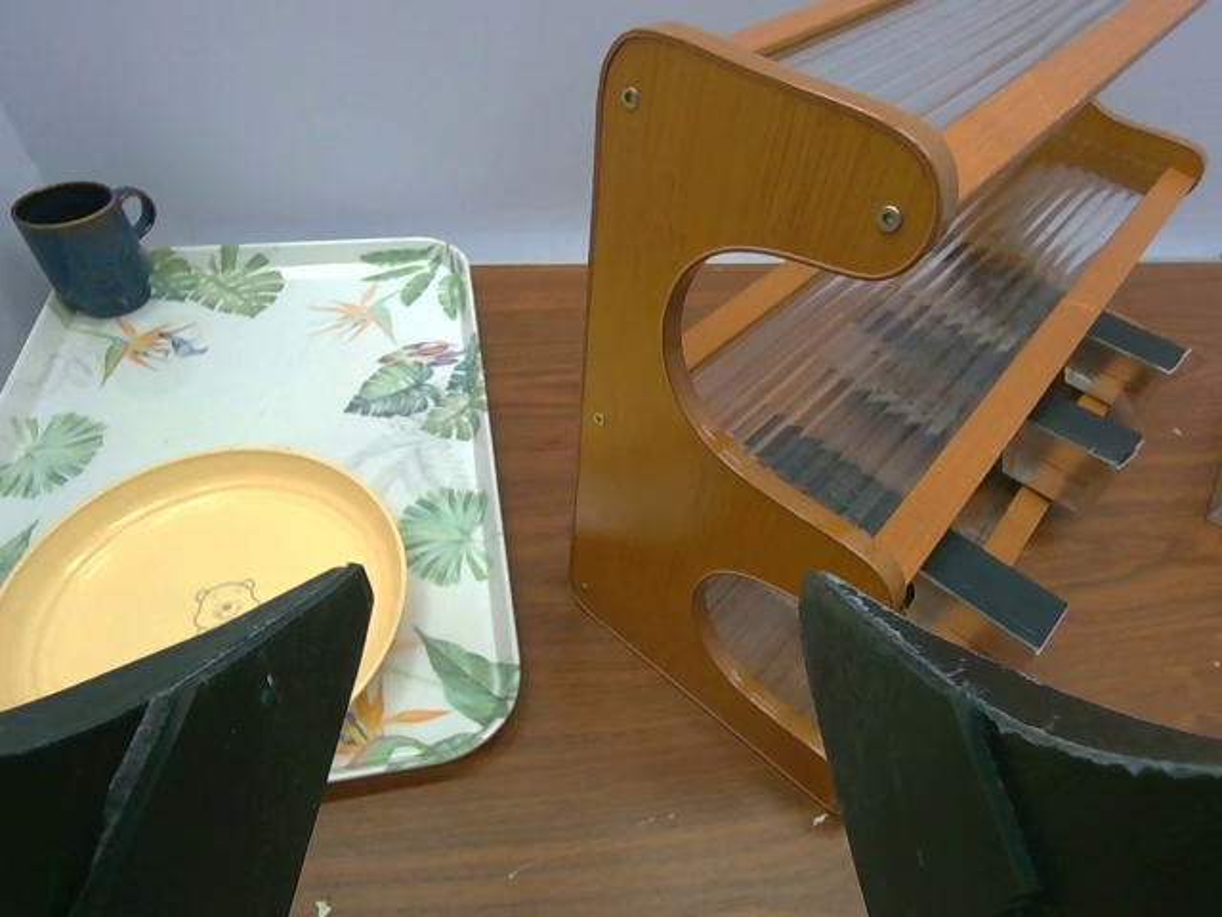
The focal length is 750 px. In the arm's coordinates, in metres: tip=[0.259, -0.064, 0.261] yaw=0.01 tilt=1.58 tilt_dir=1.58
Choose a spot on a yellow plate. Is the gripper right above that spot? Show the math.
Yellow plate: pixel (210, 533)
Going straight down, the gripper lands at: (564, 895)
Error right in the picture ≈ -0.212 m
Error up in the picture ≈ 0.178 m
Picture right, in the arm's axes = (cos(yaw), sin(yaw)) = (cos(0.01), sin(0.01)) = (1.000, 0.010)
Picture up, in the arm's axes = (-sin(yaw), cos(yaw)) = (-0.010, 1.000)
Move = error right × picture right + error up × picture up = -0.212 × (1.000, 0.010) + 0.178 × (-0.010, 1.000) = (-0.214, 0.176) m
Target = tip + move = (0.259, -0.064) + (-0.214, 0.176) = (0.045, 0.112) m
Length of the move = √((-0.214)² + 0.176²) = 0.277 m
Lined up (within 0.02 m)? 0.277 ≥ 0.02, so no
